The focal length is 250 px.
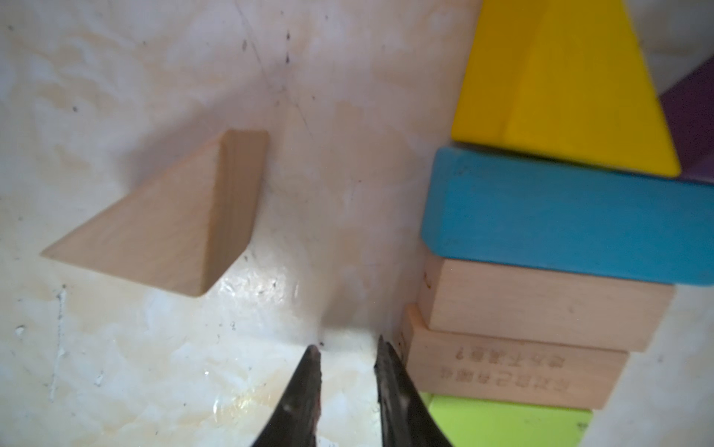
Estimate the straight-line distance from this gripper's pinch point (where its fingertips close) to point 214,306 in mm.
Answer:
56

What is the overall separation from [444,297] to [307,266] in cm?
4.8

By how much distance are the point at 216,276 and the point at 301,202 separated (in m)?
0.033

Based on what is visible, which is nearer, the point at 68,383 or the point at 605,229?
the point at 605,229

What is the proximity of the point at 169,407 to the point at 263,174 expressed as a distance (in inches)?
4.31

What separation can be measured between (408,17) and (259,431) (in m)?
0.162

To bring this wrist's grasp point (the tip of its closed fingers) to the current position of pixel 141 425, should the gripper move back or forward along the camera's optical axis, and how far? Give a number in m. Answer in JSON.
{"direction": "forward", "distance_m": 0.019}

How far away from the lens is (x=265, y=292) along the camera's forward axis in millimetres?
96

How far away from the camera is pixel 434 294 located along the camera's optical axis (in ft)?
0.266

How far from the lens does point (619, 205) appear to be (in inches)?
2.73

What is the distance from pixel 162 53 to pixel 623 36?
11.3 centimetres

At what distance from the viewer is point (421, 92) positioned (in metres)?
0.077

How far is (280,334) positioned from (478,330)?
2.89 inches

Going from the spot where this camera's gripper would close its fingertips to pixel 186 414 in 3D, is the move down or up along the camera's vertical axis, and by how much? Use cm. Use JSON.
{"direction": "down", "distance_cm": 3.2}

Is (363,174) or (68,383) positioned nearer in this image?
(363,174)

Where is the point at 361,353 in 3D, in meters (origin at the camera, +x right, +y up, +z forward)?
(0.005, -0.053, 0.103)

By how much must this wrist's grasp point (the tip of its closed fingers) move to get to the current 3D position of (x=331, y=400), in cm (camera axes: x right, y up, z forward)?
(-0.8, -2.5, 1.5)

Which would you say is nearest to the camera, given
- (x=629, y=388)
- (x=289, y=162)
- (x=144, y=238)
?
(x=144, y=238)

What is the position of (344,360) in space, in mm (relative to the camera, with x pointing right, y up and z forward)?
(-2, -56, 104)

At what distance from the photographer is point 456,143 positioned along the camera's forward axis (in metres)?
0.081

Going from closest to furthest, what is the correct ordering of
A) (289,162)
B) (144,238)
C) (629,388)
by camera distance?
(144,238), (289,162), (629,388)

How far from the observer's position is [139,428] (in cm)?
11.5

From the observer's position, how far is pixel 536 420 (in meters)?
0.092

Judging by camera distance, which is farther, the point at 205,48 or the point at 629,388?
the point at 629,388

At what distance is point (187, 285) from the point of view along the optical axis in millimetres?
63

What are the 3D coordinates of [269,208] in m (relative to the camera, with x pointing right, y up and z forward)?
(-0.028, 0.002, 0.087)

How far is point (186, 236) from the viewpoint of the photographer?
6.0cm
